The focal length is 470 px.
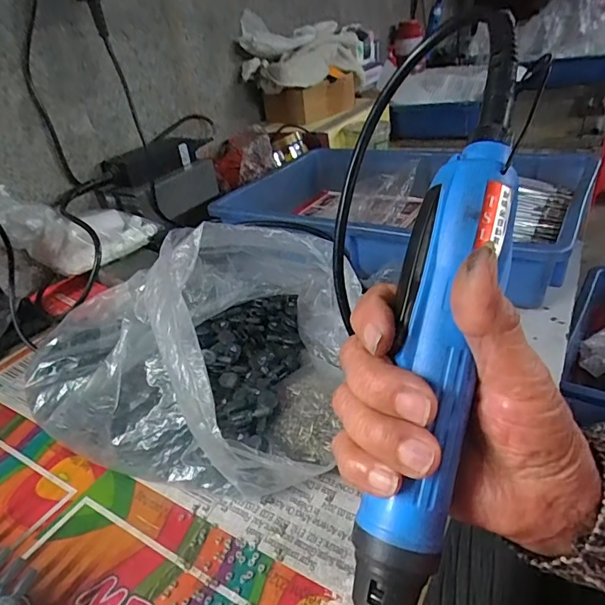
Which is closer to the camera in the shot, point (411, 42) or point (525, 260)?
point (525, 260)

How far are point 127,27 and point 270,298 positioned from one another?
0.493 metres

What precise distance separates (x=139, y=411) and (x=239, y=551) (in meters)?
0.120

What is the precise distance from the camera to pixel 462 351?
0.177 metres

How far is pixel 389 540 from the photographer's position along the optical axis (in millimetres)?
169

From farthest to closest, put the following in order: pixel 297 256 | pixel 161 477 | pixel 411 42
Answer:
1. pixel 411 42
2. pixel 297 256
3. pixel 161 477

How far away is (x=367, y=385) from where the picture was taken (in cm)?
17.3

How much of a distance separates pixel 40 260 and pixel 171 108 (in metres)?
0.352

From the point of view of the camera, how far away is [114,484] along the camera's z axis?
351mm

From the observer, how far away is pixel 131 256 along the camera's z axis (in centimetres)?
65.0

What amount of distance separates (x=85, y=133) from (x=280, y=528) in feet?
1.973

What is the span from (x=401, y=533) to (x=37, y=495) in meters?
0.307

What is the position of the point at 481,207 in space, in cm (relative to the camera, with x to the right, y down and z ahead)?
(6.9, -3.7, 18.1)

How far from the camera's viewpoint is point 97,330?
1.486ft

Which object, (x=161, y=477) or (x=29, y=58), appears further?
(x=29, y=58)

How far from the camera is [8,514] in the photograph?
34.1 centimetres

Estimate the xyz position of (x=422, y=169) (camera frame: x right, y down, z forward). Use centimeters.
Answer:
(19.4, -21.5, 75.4)

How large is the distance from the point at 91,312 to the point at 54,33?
0.381 meters

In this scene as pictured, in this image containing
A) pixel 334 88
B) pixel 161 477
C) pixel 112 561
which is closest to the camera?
pixel 112 561

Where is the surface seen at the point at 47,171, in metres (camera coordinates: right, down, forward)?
(-0.340, -0.174, 0.621)

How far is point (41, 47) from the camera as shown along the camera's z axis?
0.581m

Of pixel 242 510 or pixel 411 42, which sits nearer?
pixel 242 510

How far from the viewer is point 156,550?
303mm
